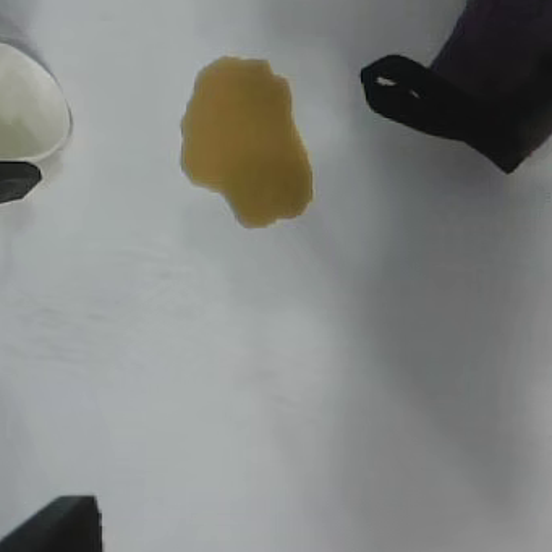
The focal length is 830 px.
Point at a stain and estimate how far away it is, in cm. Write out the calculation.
Pixel: (245, 151)
Endpoints: (218, 61), (262, 225)
Apparent span = sqrt((262 - 218)^2 + (225 - 61)^2) = 170 px
Physical span: about 6.9 cm
Distance from the camera = focal length * physical span / apparent span = 830 * 6.9 / 170 = 33.7 cm
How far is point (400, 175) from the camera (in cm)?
31.1
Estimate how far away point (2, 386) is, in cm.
44.7
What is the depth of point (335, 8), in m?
0.31
